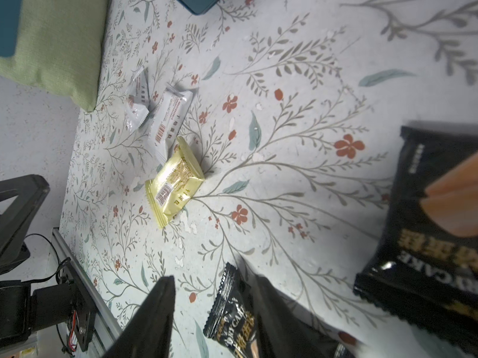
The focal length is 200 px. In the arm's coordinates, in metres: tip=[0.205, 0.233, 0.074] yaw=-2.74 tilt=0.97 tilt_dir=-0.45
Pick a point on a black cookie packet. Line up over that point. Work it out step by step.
Black cookie packet: at (431, 276)
Where the gripper would land: (278, 267)
Gap right in the image ≈ 0.075 m
Gap up in the image ≈ 0.010 m (as if seen from straight overhead; perspective puts the point's pixel below the landing spot)
Image right, in the arm's axes = (cos(yaw), sin(yaw)) = (cos(-2.74), sin(-2.74)) = (-0.920, -0.391)
Image up, in the arm's axes = (-sin(yaw), cos(yaw)) = (0.391, -0.920)
Move = gap right × image right + gap up × image up = 0.075 × (-0.920, -0.391) + 0.010 × (0.391, -0.920) = (-0.065, -0.039) m
Target = tip + move = (0.205, 0.233) + (-0.065, -0.039) = (0.140, 0.194) m
Distance to move = √((-0.065)² + (-0.039)²) = 0.076 m
Lined up already (within 0.02 m)? 0.076 ≥ 0.02, so no
